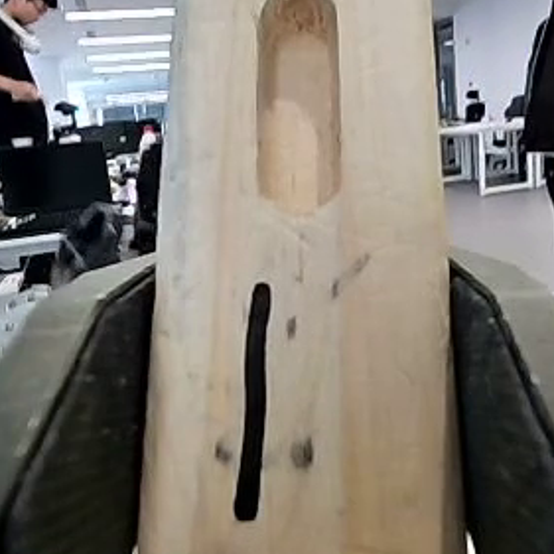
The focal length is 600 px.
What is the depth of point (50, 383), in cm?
6.1
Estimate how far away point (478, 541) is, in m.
0.071
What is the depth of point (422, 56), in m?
0.082
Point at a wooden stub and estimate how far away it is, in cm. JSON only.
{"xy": [306, 545], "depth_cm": 7.0}
